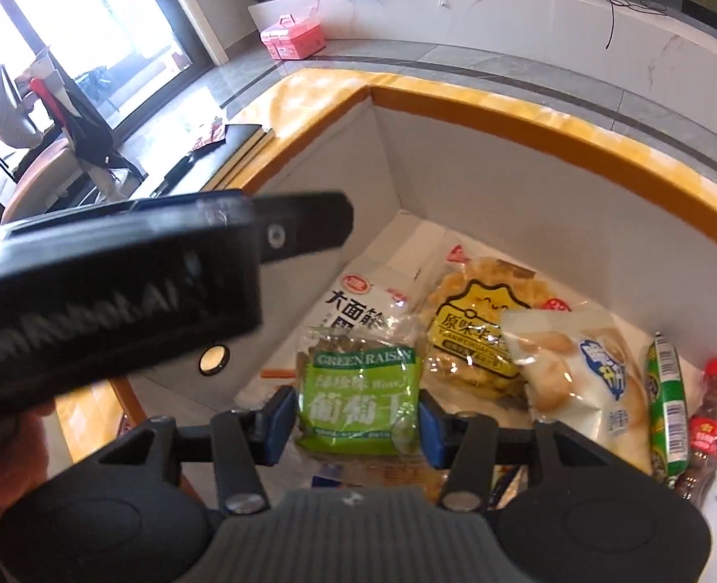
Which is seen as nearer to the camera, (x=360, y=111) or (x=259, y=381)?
(x=360, y=111)

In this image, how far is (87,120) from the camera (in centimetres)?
98.8

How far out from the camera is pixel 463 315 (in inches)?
7.60

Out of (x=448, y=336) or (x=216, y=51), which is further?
(x=216, y=51)

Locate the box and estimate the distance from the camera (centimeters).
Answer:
(457,174), 21.0 centimeters

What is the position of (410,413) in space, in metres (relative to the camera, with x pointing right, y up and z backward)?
(0.018, -0.041, -0.119)

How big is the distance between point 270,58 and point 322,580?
2166mm

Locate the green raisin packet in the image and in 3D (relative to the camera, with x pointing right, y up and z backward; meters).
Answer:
(359, 400), at (0.000, -0.038, -0.126)

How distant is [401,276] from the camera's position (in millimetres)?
248

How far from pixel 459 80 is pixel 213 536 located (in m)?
1.350

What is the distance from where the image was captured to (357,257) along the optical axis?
0.880 feet

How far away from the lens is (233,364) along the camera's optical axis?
226 mm

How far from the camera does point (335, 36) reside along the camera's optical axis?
1554 millimetres

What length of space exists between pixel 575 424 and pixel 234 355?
19.6cm

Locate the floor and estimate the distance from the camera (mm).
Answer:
(172, 120), 1721 mm

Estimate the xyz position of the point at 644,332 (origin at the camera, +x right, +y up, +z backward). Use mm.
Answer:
(181, -23, -180)

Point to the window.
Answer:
(88, 42)

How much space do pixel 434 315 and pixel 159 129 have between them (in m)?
2.147

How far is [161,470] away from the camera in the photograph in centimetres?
6.0

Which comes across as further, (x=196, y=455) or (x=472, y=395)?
(x=472, y=395)

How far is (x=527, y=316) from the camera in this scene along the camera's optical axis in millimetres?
164
